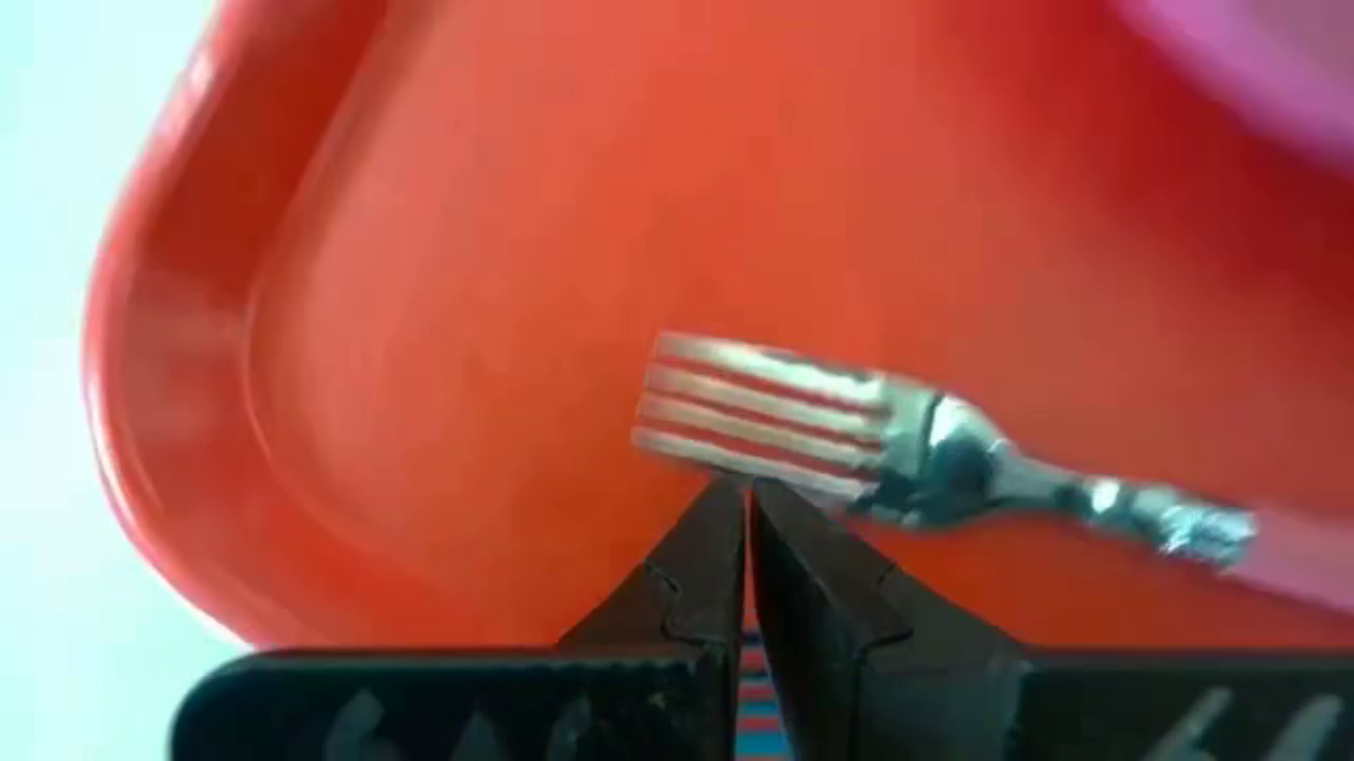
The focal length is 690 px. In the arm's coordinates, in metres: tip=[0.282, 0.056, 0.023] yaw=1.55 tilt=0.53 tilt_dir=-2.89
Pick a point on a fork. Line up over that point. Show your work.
Fork: at (872, 440)
Going straight down, the gripper lands at: (760, 504)
Error right in the image ≈ 0.025 m
Error up in the image ≈ 0.014 m
Image right, in the arm's axes = (cos(yaw), sin(yaw)) = (cos(1.55), sin(1.55)) = (0.021, 1.000)
Image up, in the arm's axes = (-sin(yaw), cos(yaw)) = (-1.000, 0.021)
Move = error right × image right + error up × image up = 0.025 × (0.021, 1.000) + 0.014 × (-1.000, 0.021) = (-0.013, 0.025) m
Goal = tip + move = (0.282, 0.056) + (-0.013, 0.025) = (0.269, 0.081) m
Length of the move = √((-0.013)² + 0.025²) = 0.028 m
Already lined up (within 0.02 m)? 0.028 ≥ 0.02, so no
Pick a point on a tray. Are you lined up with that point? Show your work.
Tray: at (462, 189)
Going straight down, the gripper lands at: (760, 504)
Error right in the image ≈ -0.070 m
Error up in the image ≈ 0.076 m
Image right, in the arm's axes = (cos(yaw), sin(yaw)) = (cos(1.55), sin(1.55)) = (0.021, 1.000)
Image up, in the arm's axes = (-sin(yaw), cos(yaw)) = (-1.000, 0.021)
Move = error right × image right + error up × image up = -0.070 × (0.021, 1.000) + 0.076 × (-1.000, 0.021) = (-0.077, -0.068) m
Goal = tip + move = (0.282, 0.056) + (-0.077, -0.068) = (0.205, -0.012) m
Length of the move = √((-0.077)² + (-0.068)²) = 0.103 m
Lined up (within 0.02 m)? 0.103 ≥ 0.02, so no
